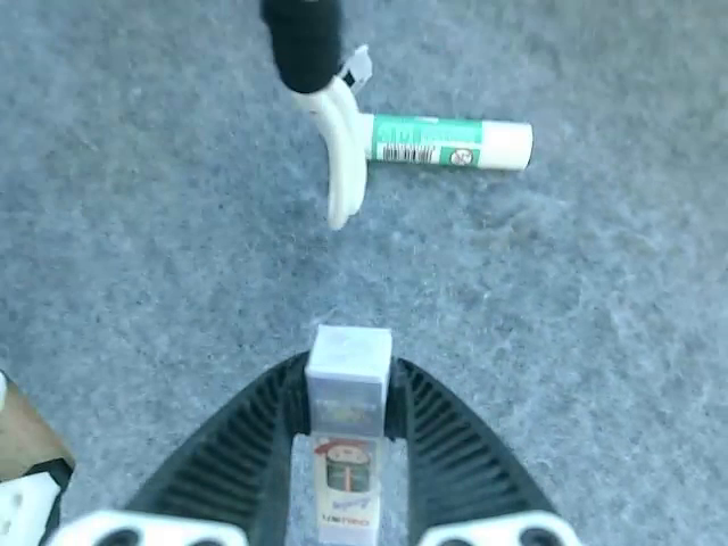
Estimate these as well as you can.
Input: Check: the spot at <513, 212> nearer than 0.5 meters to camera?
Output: Yes.
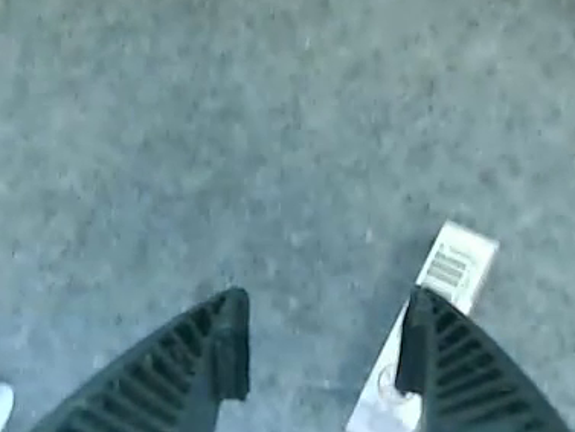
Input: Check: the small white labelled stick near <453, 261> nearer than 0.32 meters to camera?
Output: Yes.
